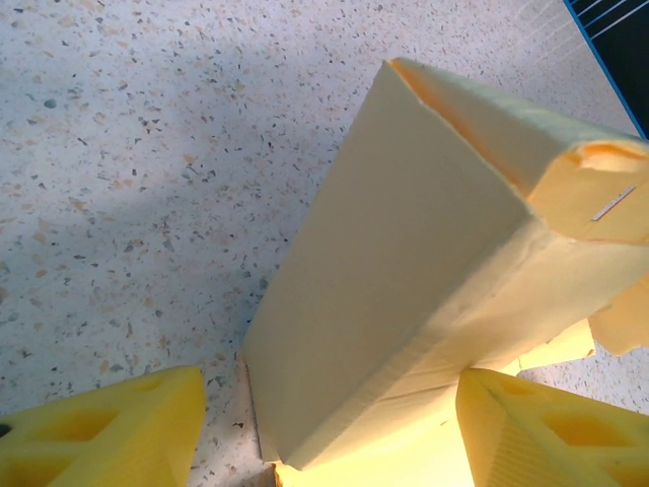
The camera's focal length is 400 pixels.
How much distance separates the camera from point <608, 371>? No need to be exact. 268 mm.
How much distance separates the camera from point <112, 325>? No need to be exact. 115 mm.
How much distance separates the camera from point <378, 386>? No need to be exact. 79 mm.
How much distance separates the camera from point <362, 74>? No need to be exact. 217 mm.
